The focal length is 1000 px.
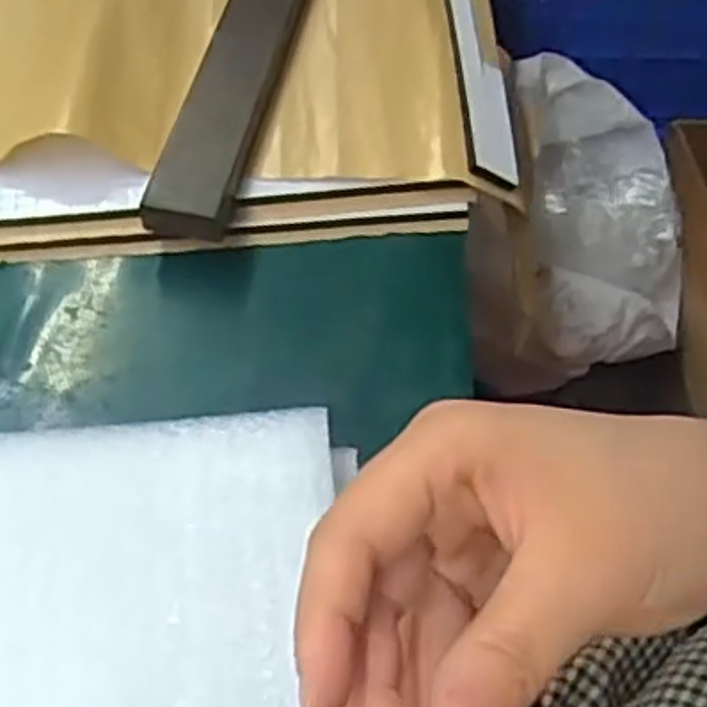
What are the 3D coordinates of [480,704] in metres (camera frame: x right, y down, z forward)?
(0.025, 0.069, 0.202)

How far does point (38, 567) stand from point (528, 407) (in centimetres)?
13.8

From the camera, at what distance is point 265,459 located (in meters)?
0.30

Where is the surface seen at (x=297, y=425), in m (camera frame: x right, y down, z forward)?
(-0.017, 0.021, 0.304)

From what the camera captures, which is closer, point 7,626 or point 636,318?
point 7,626

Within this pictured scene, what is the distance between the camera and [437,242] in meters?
0.40

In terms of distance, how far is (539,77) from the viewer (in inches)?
37.50

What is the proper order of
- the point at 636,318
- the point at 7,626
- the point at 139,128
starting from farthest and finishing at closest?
the point at 636,318
the point at 139,128
the point at 7,626

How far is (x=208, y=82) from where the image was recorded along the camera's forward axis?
16.38 inches

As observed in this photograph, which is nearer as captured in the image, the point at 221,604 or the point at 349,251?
the point at 221,604

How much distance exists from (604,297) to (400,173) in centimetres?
53.8

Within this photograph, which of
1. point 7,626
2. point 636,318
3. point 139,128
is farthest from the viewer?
point 636,318

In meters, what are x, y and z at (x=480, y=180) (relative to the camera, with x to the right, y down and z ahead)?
(0.052, -0.071, 0.405)

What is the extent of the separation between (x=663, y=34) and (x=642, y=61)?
0.116 feet

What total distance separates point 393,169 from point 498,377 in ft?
1.56

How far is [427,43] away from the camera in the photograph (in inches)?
17.63

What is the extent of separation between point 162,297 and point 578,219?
60.1cm

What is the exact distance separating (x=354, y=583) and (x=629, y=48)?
978 millimetres

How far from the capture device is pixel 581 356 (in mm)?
871

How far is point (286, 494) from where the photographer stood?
290 millimetres

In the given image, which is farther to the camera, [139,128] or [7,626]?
[139,128]

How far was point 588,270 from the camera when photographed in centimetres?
91.0

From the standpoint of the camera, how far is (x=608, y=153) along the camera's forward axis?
98.8cm
